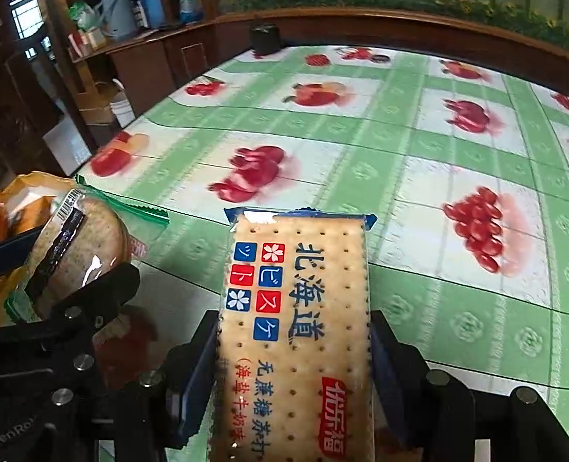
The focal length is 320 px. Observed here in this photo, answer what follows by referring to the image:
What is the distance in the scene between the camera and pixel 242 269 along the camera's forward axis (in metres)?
0.118

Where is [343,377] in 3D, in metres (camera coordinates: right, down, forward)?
(0.019, 0.048, 0.095)

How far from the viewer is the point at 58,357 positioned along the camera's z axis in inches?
3.13

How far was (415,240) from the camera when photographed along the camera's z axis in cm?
21.5

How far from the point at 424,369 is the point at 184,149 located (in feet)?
1.095

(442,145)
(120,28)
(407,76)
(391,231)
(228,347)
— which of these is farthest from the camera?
(120,28)

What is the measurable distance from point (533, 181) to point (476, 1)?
105.2 cm

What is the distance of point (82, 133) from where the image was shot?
69.0cm

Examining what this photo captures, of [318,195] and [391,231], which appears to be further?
[318,195]

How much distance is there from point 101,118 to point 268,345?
2.257 metres

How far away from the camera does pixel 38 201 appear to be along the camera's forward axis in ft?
0.793

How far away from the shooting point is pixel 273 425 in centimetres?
8.7

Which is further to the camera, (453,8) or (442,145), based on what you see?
(453,8)

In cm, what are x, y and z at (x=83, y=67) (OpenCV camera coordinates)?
(-129.1, -104.4, 151.8)

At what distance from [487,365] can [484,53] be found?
1.184 m

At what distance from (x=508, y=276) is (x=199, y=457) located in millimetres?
228

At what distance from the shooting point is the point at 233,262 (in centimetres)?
12.0

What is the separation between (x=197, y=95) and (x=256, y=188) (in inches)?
10.69

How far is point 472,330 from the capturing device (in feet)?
0.533

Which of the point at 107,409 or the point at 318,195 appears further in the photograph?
the point at 318,195

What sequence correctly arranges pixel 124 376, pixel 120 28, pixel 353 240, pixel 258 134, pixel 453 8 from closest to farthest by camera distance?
pixel 353 240 → pixel 124 376 → pixel 258 134 → pixel 453 8 → pixel 120 28

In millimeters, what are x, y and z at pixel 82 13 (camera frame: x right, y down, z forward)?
(-1170, -1247, 1214)

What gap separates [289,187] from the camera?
0.890 feet
